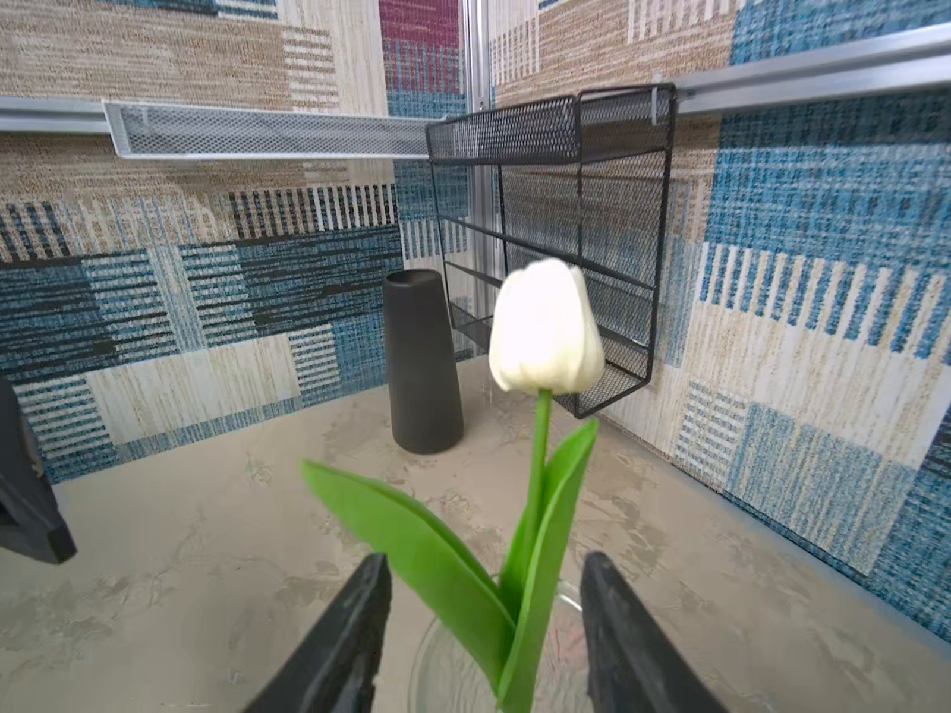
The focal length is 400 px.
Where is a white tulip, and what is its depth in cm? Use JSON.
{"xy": [545, 347], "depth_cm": 11.6}
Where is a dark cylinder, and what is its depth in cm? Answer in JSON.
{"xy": [427, 417], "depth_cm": 50.6}
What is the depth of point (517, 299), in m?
0.126
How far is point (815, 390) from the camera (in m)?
0.377
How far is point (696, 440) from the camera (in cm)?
49.0
